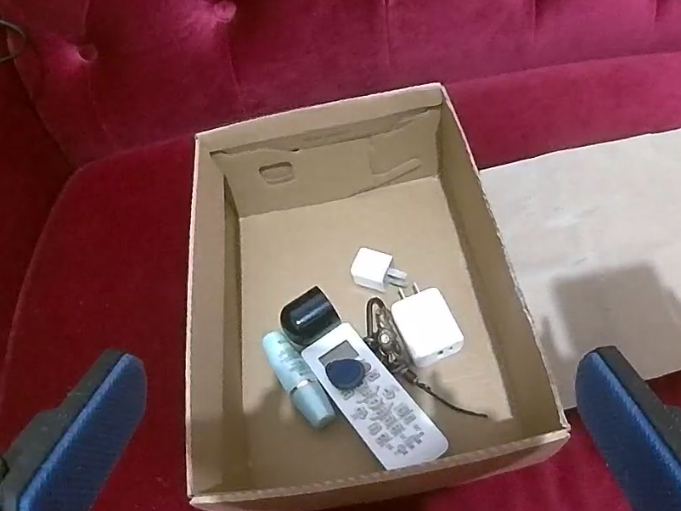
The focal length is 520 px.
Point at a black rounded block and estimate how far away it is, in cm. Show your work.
Position in the image: (307, 311)
Edges: (284, 334), (331, 302)
Size in the image = √((331 − 284)² + (334 − 302)²) = 57 px
True size ≈ 4.5 cm
Distance from the camera = focal length × true size ÷ size in the image = 520 × 4.5 ÷ 57 = 41.1 cm
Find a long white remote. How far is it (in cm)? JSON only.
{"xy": [374, 401], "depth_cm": 36.3}
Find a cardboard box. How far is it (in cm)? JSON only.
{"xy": [207, 294], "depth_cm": 35.8}
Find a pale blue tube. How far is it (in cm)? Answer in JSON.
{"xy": [296, 378], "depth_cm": 38.0}
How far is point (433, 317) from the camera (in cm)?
39.1
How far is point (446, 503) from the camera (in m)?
0.32
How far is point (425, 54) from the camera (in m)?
0.59
